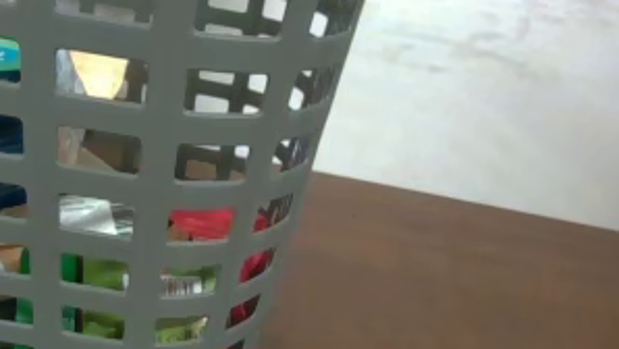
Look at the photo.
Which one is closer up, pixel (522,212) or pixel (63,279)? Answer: pixel (63,279)
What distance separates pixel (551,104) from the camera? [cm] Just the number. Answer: 59.6
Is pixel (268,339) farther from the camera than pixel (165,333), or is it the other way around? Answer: pixel (268,339)
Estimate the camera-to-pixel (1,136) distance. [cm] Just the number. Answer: 20.3
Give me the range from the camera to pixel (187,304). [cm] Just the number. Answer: 23.6
